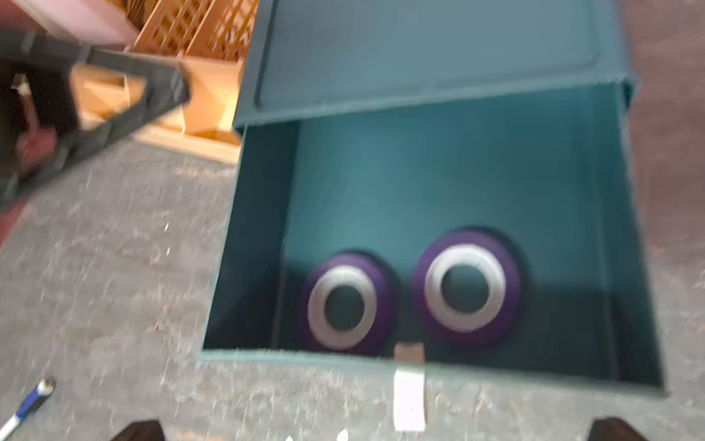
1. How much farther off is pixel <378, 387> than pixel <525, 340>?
roughly 16.7 cm
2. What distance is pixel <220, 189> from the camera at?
roughly 51.5 cm
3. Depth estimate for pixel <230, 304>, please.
roughly 22.9 cm
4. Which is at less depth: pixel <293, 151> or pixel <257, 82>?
pixel <257, 82>
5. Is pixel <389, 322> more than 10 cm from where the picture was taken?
yes
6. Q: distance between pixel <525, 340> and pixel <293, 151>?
roughly 16.8 cm
